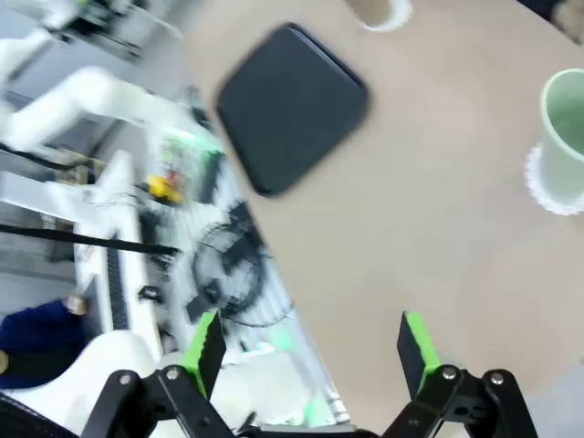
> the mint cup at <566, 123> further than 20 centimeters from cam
Yes.
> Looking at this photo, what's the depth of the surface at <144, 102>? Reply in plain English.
The surface at <144, 102> is at a depth of 83 centimeters.
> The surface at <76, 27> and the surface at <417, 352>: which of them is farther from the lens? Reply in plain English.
Comparing how far the surface at <76, 27> and the surface at <417, 352> are from the camera, the farther is the surface at <76, 27>.
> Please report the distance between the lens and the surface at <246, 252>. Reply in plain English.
The distance from the camera to the surface at <246, 252> is 75 centimeters.
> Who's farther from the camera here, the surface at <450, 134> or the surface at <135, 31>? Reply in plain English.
Comparing how far the surface at <450, 134> and the surface at <135, 31> are from the camera, the farther is the surface at <135, 31>.
